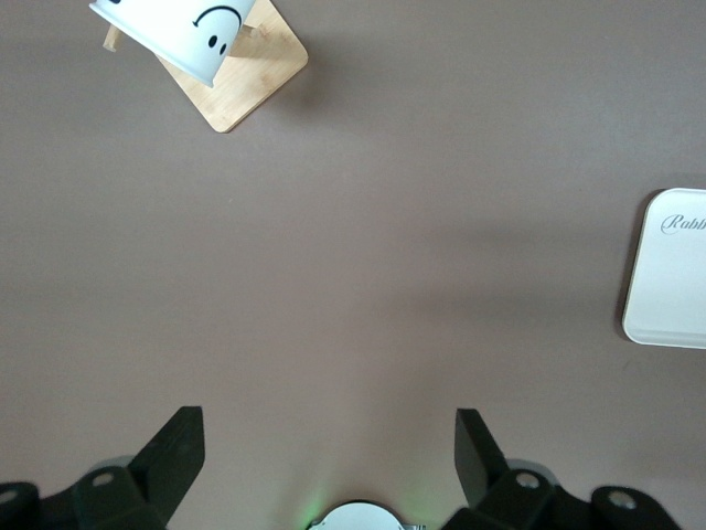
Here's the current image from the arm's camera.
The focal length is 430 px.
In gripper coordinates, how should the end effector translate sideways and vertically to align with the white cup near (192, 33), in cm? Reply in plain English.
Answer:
Aligning the claw with the white cup near (192, 33) in the tool frame takes 10.6 cm left and 21.7 cm up.
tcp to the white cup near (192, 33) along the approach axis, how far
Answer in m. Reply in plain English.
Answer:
Along the tool axis, the white cup near (192, 33) sits beyond the tool tip by 0.156 m.
